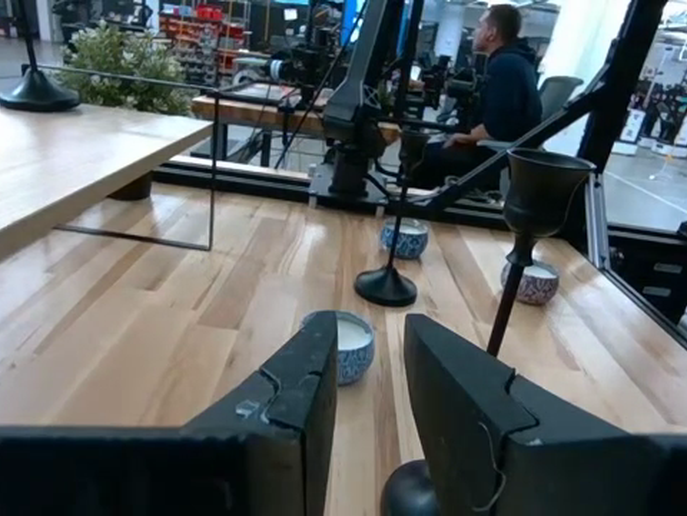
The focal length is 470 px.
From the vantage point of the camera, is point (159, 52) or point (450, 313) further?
point (159, 52)

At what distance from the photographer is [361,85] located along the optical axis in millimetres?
693

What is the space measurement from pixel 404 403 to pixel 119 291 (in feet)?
0.93

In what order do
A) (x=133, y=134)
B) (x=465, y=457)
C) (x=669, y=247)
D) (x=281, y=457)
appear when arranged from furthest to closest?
(x=669, y=247) → (x=133, y=134) → (x=465, y=457) → (x=281, y=457)

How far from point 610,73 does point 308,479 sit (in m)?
0.79

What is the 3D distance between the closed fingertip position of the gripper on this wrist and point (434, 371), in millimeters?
28

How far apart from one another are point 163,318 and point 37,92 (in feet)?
0.79

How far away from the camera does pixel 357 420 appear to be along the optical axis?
332 millimetres

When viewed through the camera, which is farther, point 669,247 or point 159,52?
point 669,247

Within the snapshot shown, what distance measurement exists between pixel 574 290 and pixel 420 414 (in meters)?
0.58

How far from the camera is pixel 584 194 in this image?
761 mm

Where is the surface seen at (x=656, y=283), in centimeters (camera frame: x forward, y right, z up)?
(82.4, 55.0, -4.4)

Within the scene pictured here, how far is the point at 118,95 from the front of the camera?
56.6 centimetres

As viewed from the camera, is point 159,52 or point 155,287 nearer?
point 155,287

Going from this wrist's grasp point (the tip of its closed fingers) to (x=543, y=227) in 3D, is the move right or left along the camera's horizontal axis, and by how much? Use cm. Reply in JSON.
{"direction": "right", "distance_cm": 7.1}

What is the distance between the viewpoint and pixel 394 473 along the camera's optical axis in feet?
0.94

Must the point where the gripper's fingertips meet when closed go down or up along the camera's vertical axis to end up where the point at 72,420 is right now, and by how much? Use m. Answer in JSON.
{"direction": "down", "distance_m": 0.085}

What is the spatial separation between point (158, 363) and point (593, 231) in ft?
2.19

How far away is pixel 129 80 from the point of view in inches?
22.37

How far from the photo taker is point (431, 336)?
3.58 inches

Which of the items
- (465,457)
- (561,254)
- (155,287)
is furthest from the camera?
(561,254)

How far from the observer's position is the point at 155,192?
27.70 inches

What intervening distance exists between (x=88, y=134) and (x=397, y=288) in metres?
0.33

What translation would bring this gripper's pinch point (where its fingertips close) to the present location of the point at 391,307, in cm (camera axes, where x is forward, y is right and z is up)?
(38.2, 4.3, -3.2)

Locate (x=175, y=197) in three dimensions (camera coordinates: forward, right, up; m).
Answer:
(0.703, -0.258, 0.093)

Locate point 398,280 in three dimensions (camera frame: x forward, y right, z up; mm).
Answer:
(521, 61, -25)

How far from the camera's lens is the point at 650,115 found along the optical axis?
3.74 metres
